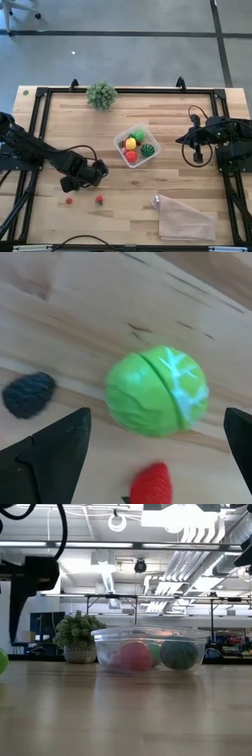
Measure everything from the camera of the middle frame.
true width of the green ball seen at (156, 390) - 5.1 cm
the green ball seen at (156, 390) depth from viewpoint - 10.1 cm
